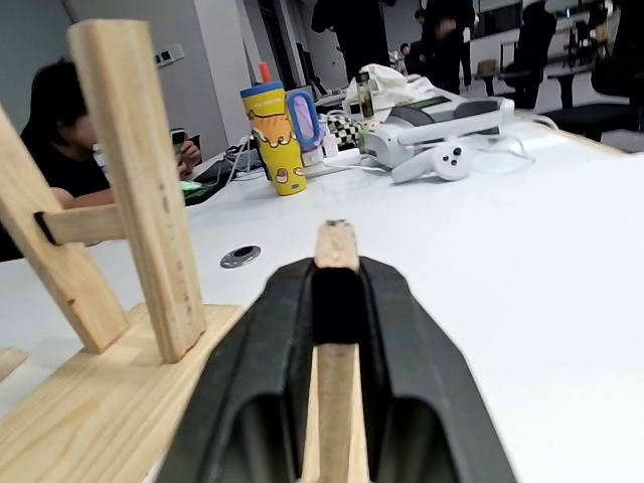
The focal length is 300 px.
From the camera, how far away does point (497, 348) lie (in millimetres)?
202

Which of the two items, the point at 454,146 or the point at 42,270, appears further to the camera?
the point at 454,146

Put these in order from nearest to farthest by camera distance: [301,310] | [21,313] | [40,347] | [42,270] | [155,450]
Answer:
1. [301,310]
2. [155,450]
3. [42,270]
4. [40,347]
5. [21,313]

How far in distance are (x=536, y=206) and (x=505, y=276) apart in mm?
145

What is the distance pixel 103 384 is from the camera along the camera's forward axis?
21.9 cm

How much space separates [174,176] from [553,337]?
0.268 metres

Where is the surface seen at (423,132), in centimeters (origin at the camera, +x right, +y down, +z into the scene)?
(17.5, -22.6, 55.0)

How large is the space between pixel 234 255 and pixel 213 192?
423 millimetres

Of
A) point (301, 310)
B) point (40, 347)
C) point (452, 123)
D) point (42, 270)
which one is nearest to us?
point (301, 310)

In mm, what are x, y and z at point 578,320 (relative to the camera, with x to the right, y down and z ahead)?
(171, 42, 206)

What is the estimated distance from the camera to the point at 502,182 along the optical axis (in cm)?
43.1

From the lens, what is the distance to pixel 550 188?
38.2cm

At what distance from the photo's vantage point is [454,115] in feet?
1.881

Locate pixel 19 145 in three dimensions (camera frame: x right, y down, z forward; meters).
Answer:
(-0.240, -0.088, 0.235)

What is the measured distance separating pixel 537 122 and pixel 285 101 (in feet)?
1.745

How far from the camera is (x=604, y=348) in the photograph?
18.5 centimetres

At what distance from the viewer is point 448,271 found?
0.284m

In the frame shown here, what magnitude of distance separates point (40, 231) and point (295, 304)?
0.914 ft

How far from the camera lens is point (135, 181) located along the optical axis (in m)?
0.175

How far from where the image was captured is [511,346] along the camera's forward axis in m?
0.201

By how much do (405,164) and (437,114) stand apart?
140 millimetres

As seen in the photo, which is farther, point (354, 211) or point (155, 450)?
point (354, 211)
